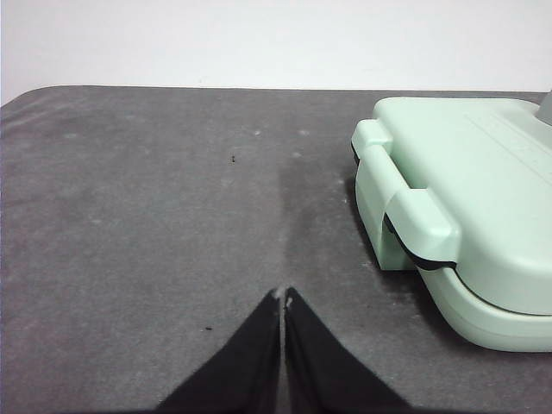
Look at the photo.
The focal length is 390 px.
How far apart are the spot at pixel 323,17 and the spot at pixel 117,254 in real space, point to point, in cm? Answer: 50.7 centimetres
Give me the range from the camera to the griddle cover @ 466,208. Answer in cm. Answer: 22.4 centimetres
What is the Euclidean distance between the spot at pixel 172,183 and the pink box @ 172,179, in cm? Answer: Pink box not found
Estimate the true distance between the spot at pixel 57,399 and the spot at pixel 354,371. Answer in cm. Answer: 20.6 centimetres
